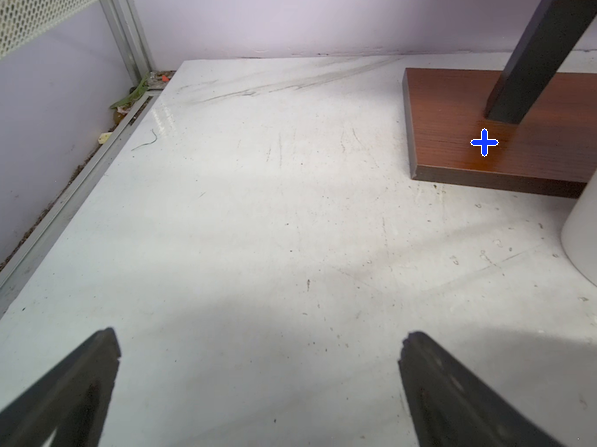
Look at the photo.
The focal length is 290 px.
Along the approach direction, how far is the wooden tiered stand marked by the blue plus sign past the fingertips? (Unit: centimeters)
16.8 centimeters

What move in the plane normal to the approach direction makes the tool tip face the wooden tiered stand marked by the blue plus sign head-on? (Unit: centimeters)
18.2 centimeters right / 0.6 centimeters up

